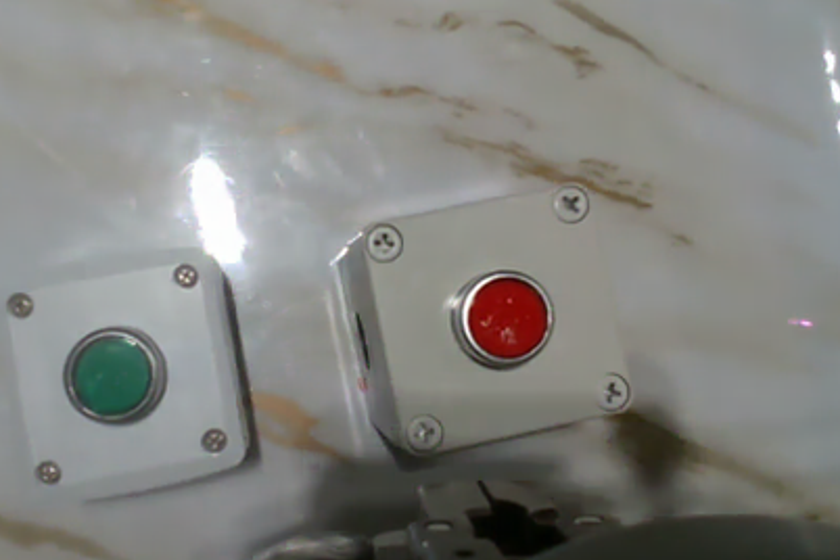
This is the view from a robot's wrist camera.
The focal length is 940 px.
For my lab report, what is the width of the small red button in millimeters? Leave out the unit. 25
